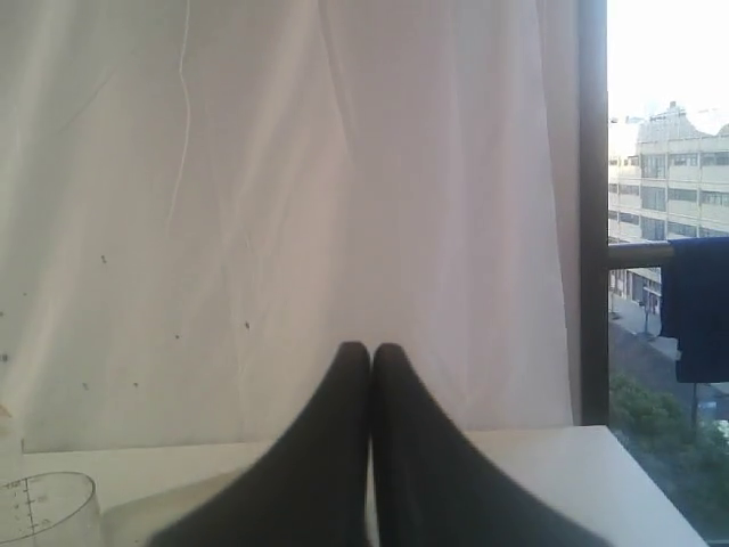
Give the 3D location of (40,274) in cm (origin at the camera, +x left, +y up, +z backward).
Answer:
(44.4, -3.4, -78.1)

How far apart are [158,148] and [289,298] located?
0.27m

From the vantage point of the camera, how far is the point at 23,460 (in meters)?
0.78

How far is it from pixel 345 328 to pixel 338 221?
0.15 meters

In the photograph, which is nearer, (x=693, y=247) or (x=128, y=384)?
(x=128, y=384)

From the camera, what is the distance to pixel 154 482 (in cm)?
70.6

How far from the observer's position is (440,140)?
2.419ft

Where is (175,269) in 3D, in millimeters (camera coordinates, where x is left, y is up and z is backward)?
(255, -27, -770)

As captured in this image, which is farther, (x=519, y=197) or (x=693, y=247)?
(x=693, y=247)

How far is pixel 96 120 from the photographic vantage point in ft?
2.47

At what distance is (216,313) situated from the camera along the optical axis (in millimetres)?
776

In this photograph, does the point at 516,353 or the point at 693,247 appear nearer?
the point at 516,353

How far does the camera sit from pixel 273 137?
744 millimetres

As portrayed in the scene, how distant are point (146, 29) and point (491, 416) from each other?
696 millimetres

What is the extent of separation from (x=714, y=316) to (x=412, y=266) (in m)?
0.84

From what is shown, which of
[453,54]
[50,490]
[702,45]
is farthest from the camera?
[702,45]

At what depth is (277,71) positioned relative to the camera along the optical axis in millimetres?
735

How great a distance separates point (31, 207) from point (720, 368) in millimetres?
1362

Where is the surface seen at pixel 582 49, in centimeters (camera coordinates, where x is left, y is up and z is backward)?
(-30.6, 27.8, -78.9)

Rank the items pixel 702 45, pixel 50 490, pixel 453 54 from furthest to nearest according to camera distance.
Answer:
pixel 702 45 → pixel 453 54 → pixel 50 490

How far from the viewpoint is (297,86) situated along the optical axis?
2.415 feet

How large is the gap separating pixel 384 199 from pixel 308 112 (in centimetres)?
15.3

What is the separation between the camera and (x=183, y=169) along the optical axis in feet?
2.47
